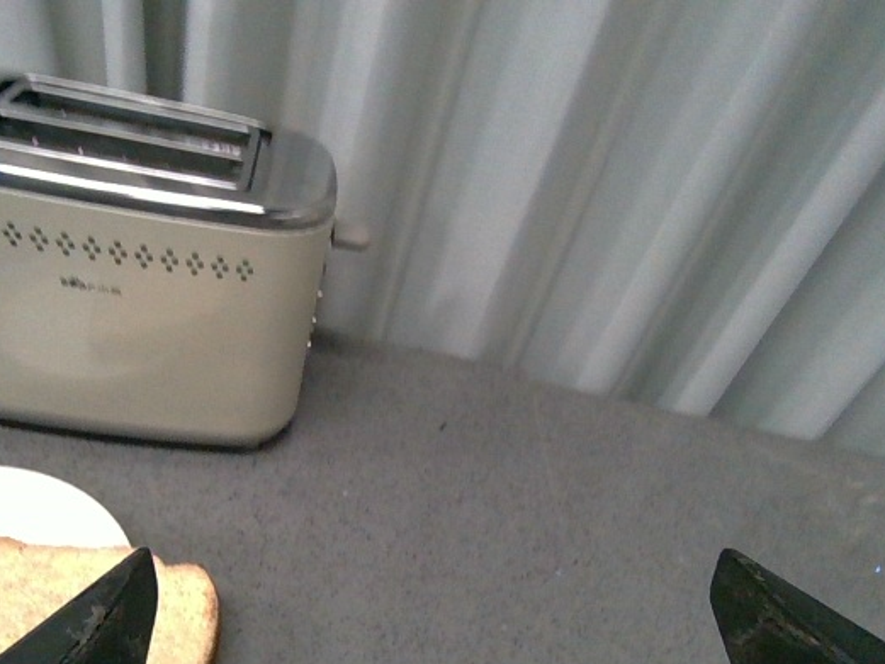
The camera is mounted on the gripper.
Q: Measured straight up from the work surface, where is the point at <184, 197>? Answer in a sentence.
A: Measured up from the work surface, the point at <184, 197> is at 18.3 cm.
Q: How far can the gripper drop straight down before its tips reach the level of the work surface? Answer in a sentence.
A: The fingertips are 25.2 cm off the work surface.
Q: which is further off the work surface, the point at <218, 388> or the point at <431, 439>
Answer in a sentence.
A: The one that's higher is the point at <218, 388>.
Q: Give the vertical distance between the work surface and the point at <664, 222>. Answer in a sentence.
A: Relative to the work surface, the height of the point at <664, 222> is 16.6 cm.
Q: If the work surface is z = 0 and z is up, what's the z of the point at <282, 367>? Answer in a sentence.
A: Relative to the work surface, the height of the point at <282, 367> is 7.7 cm.
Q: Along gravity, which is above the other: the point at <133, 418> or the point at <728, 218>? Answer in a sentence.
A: The one that's higher is the point at <728, 218>.
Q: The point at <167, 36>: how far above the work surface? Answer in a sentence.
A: Relative to the work surface, the height of the point at <167, 36> is 20.4 cm.
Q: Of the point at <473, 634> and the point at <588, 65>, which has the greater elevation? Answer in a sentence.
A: The one that's higher is the point at <588, 65>.
